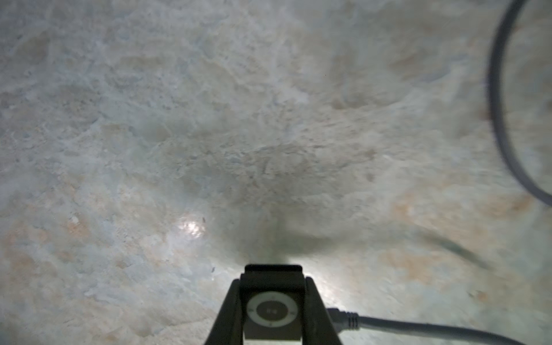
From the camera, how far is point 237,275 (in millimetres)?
125

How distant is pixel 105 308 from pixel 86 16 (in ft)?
0.545

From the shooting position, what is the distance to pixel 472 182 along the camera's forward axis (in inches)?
4.82

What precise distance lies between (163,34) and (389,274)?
0.642 ft

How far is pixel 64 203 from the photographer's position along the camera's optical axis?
119 millimetres

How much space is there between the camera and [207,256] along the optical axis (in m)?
0.124

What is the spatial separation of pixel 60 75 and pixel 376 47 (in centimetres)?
18.3

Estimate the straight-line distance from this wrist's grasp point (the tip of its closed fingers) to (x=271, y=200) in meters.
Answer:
0.044

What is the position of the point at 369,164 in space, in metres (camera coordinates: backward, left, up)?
(-0.120, -0.060, 0.007)

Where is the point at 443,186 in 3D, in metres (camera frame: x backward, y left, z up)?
(-0.122, -0.109, -0.006)

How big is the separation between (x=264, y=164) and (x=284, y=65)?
2.19 inches

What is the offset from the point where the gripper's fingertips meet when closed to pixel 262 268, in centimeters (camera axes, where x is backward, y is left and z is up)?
(0.4, 0.5, 1.0)

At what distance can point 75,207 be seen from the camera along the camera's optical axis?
4.68 inches

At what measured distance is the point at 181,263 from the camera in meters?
0.124

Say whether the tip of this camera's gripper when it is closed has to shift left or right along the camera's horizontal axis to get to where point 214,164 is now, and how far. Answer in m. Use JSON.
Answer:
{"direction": "left", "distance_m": 0.035}

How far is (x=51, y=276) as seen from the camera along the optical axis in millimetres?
124

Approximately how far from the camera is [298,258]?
0.410 feet

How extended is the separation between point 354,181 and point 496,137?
0.092 meters

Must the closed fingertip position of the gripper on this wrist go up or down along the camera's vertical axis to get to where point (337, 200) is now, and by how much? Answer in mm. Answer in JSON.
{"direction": "up", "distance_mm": 36}

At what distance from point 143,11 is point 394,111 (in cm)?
15.5

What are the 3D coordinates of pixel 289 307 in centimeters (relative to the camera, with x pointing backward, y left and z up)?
(-7.3, -0.7, -4.6)

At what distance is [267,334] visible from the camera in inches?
3.04
